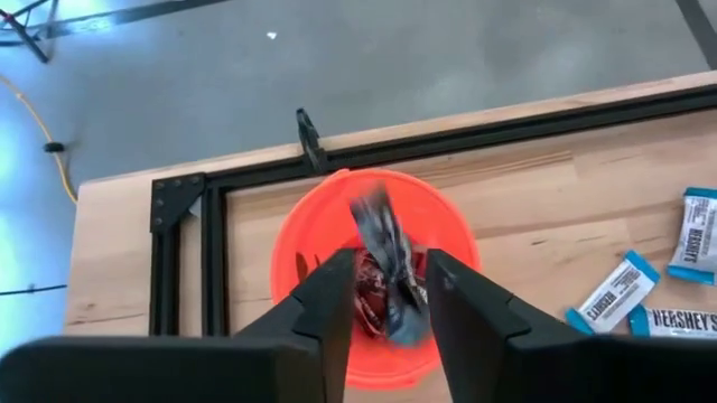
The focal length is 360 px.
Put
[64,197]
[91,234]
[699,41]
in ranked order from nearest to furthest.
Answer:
1. [91,234]
2. [699,41]
3. [64,197]

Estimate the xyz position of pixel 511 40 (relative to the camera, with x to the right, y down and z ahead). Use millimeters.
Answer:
(590, -643, 1412)

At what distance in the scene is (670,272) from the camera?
32.5 cm

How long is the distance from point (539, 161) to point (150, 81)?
1.720m

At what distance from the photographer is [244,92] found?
1.503m

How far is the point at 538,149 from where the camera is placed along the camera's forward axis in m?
0.377

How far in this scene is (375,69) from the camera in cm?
145.5

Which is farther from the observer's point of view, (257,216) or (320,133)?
(320,133)

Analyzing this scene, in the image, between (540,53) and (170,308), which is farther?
(540,53)

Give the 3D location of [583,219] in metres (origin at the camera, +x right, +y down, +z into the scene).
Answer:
(0.217, 0.015, 0.352)

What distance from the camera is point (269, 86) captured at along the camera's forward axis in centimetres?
149.5

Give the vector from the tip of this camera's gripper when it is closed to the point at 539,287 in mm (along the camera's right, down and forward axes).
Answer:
(158, 59, 230)

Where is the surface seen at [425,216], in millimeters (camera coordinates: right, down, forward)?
(49, 9, 275)

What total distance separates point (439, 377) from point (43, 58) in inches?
88.61

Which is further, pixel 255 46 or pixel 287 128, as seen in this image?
pixel 255 46

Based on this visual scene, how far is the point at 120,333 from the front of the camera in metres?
0.374

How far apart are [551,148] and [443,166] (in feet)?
0.373

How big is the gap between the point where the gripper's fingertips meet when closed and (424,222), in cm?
17.3

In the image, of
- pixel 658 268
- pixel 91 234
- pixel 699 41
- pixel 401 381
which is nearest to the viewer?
pixel 401 381

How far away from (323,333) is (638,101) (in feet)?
1.447

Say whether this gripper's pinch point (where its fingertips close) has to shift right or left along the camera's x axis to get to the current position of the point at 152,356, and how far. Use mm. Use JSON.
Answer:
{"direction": "left", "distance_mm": 30}

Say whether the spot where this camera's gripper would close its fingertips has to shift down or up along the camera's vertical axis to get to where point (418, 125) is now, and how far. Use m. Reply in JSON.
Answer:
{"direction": "up", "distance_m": 0.105}

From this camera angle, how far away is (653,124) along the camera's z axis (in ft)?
1.212

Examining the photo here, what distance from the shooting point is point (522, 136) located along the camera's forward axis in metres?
0.376

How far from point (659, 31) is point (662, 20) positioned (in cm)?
5.2

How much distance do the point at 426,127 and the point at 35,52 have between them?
2.176 m

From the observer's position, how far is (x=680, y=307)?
320 millimetres
